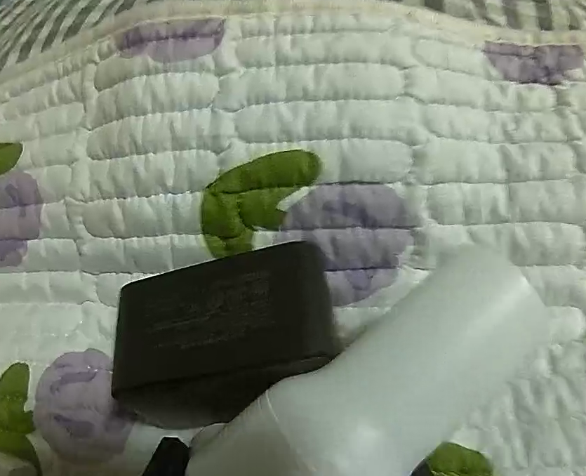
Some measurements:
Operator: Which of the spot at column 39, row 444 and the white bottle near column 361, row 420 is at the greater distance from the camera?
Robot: The spot at column 39, row 444
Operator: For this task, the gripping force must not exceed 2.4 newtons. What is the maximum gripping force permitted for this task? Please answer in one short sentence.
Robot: The maximum permitted gripping force is 2.4 newtons.
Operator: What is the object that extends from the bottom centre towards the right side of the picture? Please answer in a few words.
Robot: A white, bottle-like object
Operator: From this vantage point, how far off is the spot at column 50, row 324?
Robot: 15.3 cm
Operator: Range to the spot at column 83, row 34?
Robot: 16.3 cm
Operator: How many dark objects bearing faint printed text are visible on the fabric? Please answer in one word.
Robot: One
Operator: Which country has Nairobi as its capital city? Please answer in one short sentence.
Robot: Nairobi is the capital city of Kenya.
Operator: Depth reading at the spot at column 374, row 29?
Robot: 14.6 cm
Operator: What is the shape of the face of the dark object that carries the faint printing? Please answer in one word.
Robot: Rectangular
